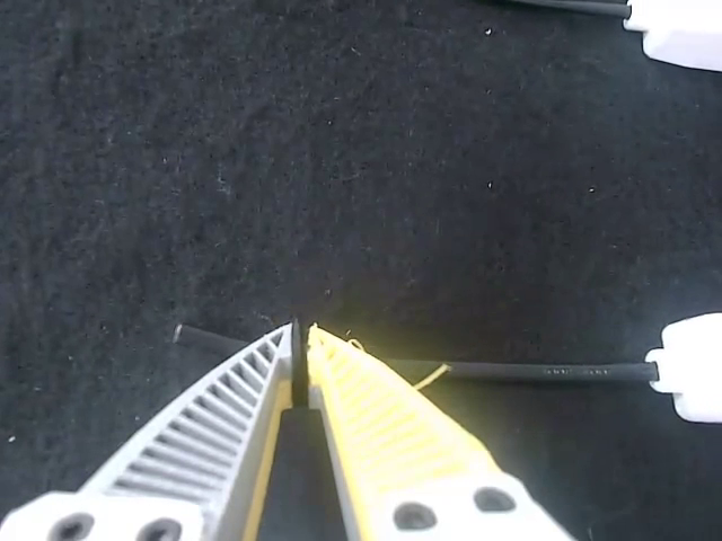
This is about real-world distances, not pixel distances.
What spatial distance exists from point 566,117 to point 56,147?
0.164 metres

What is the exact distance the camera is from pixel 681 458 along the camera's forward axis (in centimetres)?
14.2

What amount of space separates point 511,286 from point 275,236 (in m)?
0.072

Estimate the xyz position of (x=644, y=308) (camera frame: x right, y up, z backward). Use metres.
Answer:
(0.089, -0.014, -0.154)

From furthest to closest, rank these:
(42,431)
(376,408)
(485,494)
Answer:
1. (42,431)
2. (376,408)
3. (485,494)

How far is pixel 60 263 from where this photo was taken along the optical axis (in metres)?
0.147

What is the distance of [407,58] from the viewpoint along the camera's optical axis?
176mm

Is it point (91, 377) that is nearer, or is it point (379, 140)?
point (91, 377)

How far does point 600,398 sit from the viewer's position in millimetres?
145

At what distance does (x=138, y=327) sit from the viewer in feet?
0.470

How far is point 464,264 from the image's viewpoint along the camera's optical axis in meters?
0.155

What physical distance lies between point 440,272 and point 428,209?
21 mm

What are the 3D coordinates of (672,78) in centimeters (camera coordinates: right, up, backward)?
(11.4, 6.5, -18.0)

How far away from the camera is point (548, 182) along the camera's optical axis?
165mm

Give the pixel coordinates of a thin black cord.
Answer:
(518,369)

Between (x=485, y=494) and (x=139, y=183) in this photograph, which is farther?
(x=139, y=183)

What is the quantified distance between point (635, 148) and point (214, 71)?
0.141 m

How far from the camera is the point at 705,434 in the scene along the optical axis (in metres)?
0.144
